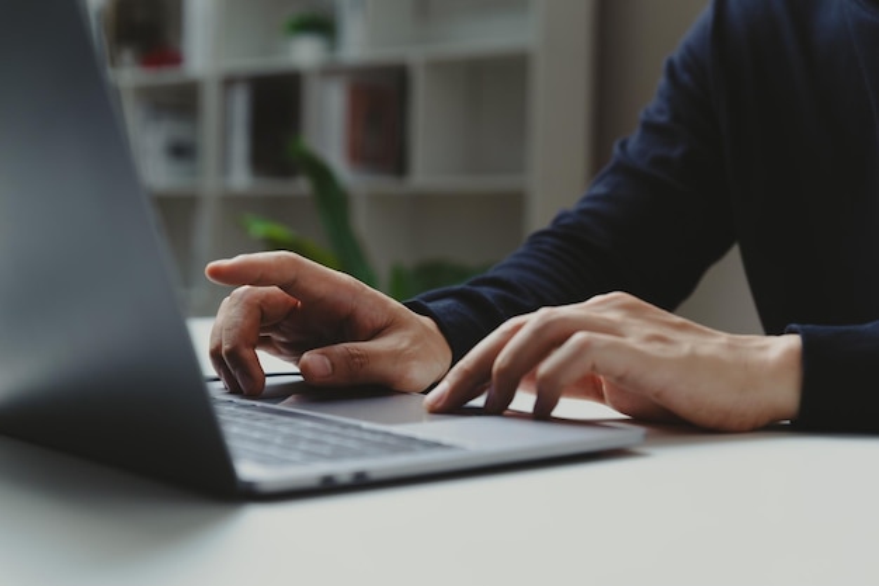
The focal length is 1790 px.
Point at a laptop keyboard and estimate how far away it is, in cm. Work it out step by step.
Position in the image: (306, 436)
Edge pixels: (222, 427), (452, 447)
Apparent size = √((452 - 222)² + (447 - 427)²) = 231 px
Physical size ≈ 11.5 cm
Distance from the camera = focal length × physical size / apparent size = 1790 × 11.5 / 231 = 89.1 cm
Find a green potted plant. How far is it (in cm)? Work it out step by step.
Position in the image: (346, 236)
Edge pixels: (250, 214), (452, 284)
Apparent size = √((452 - 250)² + (284 - 214)²) = 214 px
Physical size ≈ 37.7 cm
Distance from the camera = focal length × physical size / apparent size = 1790 × 37.7 / 214 = 315.3 cm
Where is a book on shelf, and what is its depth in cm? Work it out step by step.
Position in the image: (260, 128)
Edge pixels: (250, 183), (270, 76)
Apparent size = √((270 - 250)² + (183 - 76)²) = 109 px
Physical size ≈ 24.5 cm
Distance from the camera = focal length × physical size / apparent size = 1790 × 24.5 / 109 = 402.3 cm
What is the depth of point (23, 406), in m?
0.921
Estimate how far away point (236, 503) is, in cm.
81.6
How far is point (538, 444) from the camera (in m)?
0.897
